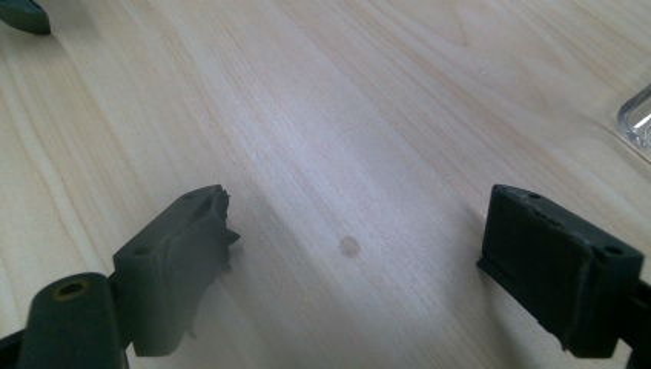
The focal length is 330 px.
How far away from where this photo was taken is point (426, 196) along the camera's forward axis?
0.108 m

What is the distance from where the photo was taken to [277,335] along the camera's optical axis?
9.3cm

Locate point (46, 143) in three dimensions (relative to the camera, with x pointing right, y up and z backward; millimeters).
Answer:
(-99, 15, -117)

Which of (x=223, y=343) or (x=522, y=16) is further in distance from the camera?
(x=522, y=16)

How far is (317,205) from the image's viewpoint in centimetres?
10.7

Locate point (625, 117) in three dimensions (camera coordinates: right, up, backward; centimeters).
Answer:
(10.7, 2.4, -11.8)

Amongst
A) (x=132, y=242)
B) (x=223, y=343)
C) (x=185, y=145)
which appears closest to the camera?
(x=132, y=242)

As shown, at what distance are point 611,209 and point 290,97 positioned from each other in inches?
4.47

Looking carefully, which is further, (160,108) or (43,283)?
(160,108)

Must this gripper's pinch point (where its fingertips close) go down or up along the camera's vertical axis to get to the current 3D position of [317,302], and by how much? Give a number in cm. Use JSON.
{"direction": "down", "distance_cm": 2.5}

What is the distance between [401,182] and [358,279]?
0.035 meters

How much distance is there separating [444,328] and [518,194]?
1.67 inches

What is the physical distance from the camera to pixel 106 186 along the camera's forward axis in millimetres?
111

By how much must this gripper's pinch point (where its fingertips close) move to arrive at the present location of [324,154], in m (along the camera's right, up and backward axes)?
(-0.009, 0.019, -0.002)

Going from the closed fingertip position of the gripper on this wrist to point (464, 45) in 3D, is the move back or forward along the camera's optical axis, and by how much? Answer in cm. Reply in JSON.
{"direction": "forward", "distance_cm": 2.1}

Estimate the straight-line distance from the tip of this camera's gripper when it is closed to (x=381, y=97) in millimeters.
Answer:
44

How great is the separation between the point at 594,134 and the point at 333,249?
0.101 m

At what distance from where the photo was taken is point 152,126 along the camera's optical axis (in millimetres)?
120

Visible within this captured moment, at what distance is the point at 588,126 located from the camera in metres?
0.118

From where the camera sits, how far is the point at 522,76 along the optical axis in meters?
0.127

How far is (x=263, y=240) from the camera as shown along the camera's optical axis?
0.103 meters

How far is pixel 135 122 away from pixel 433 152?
10.7 cm

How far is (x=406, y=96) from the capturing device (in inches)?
4.87

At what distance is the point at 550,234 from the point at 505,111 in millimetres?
68

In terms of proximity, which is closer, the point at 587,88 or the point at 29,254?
the point at 29,254

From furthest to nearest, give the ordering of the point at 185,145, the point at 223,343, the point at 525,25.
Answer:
the point at 525,25 > the point at 185,145 > the point at 223,343

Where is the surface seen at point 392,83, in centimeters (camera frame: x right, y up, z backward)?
(2.6, 3.8, -12.6)
